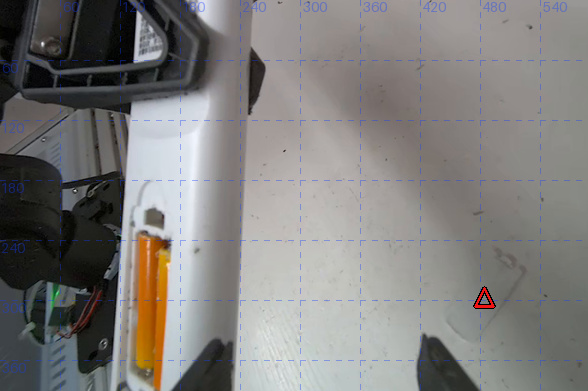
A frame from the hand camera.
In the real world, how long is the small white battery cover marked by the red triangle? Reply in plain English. I make the small white battery cover marked by the red triangle about 6.7 cm.
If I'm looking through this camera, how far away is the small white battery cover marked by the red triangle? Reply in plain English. The depth is 24.7 cm.
